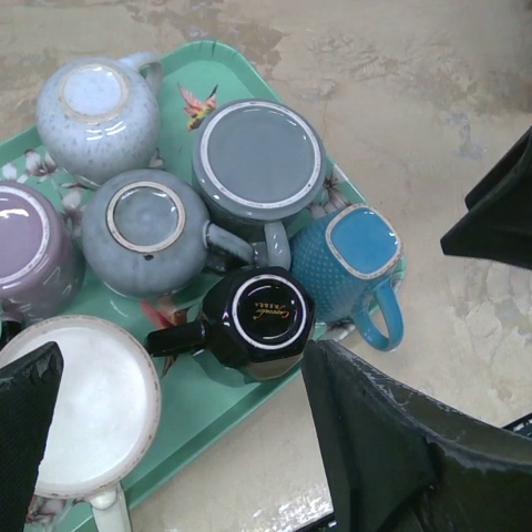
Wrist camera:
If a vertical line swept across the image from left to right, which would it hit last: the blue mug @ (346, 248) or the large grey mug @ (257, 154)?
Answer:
the blue mug
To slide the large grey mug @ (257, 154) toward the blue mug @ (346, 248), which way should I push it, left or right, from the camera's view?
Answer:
right
